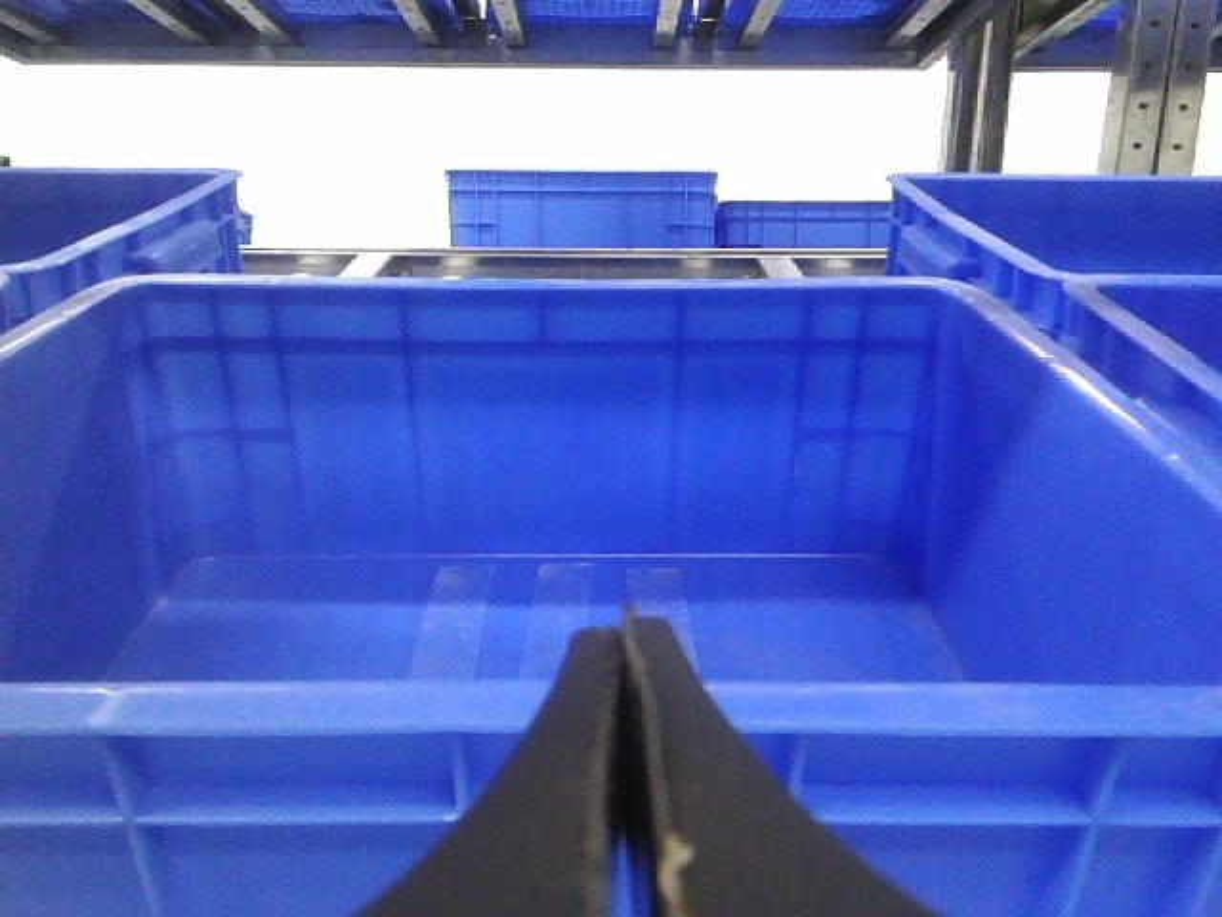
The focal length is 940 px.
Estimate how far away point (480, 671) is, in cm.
44.6
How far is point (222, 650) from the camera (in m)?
0.45
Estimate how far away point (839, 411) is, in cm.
49.9
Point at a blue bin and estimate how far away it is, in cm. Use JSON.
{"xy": [499, 209], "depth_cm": 151.4}
